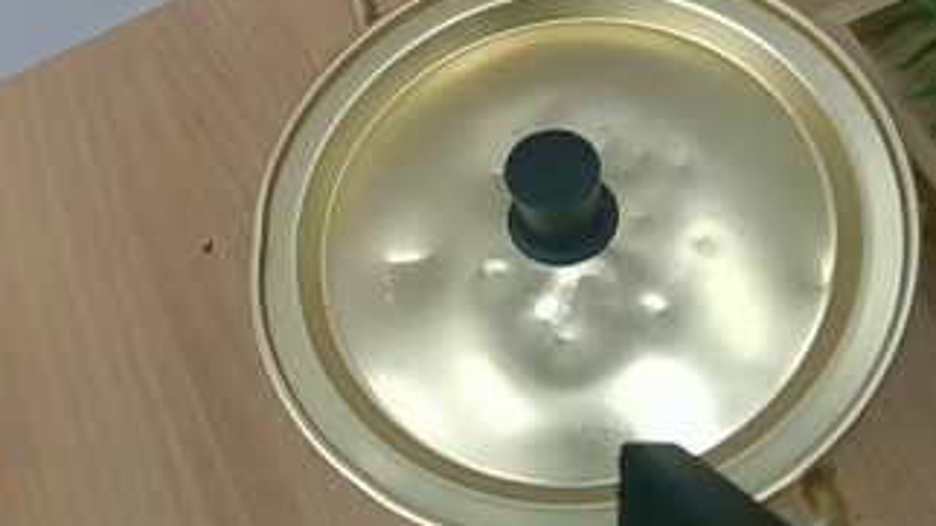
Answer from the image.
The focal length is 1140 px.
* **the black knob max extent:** 0.033 meters
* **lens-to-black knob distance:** 0.268 meters
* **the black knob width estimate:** 0.023 meters
